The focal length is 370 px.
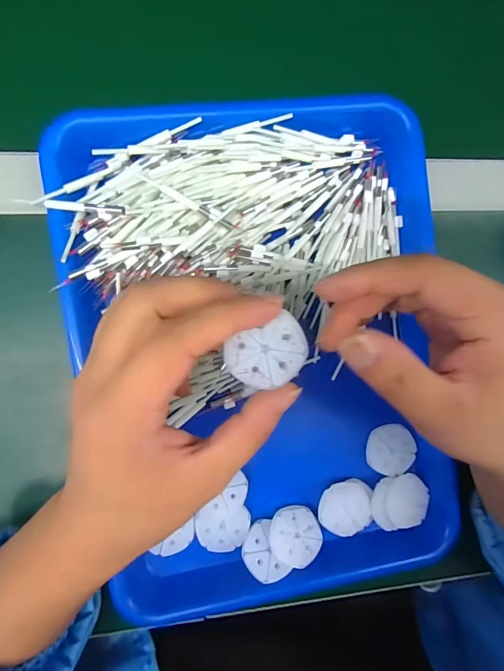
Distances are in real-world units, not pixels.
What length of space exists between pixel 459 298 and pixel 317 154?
15.5cm

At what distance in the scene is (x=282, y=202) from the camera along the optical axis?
256 millimetres

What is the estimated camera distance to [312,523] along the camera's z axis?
268mm

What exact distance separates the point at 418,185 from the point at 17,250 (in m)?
0.285

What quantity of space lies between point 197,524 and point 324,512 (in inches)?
3.59

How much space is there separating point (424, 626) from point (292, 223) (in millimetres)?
327

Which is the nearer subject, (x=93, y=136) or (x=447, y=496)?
(x=93, y=136)

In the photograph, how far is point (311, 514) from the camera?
270 mm

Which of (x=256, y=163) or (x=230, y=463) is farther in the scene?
(x=256, y=163)

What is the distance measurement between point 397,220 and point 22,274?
272 millimetres

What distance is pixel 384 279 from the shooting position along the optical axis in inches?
6.57

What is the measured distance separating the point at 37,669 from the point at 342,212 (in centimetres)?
32.8

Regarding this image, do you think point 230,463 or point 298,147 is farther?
point 298,147

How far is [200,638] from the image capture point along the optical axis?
0.897 ft

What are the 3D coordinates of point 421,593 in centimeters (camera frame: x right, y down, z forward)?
(15.0, 22.8, 32.3)

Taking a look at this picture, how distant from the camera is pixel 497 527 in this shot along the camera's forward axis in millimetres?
255

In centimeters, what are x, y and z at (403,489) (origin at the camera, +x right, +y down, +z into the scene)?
(11.2, 11.4, 27.2)

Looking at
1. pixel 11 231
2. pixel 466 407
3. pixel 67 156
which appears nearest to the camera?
pixel 466 407

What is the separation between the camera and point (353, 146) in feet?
0.860

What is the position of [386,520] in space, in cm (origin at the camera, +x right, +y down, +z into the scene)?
(9.9, 13.5, 26.9)

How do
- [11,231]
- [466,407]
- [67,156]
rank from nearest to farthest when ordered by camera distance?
1. [466,407]
2. [67,156]
3. [11,231]

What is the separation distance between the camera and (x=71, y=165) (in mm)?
238

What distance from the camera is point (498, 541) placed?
25.3 centimetres
